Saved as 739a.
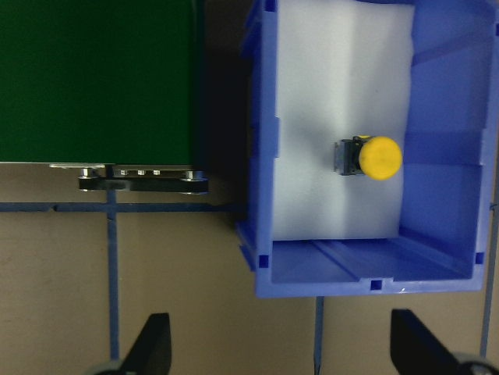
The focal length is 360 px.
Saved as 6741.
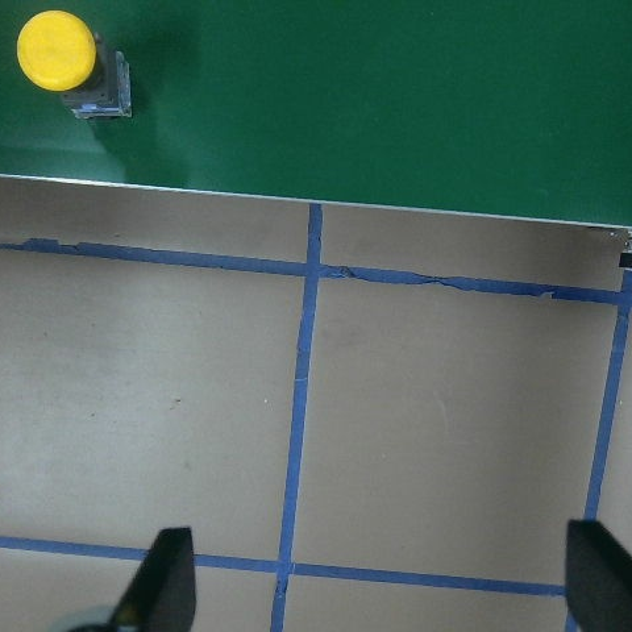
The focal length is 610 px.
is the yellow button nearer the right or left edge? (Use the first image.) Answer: right
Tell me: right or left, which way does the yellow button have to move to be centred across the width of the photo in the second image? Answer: right
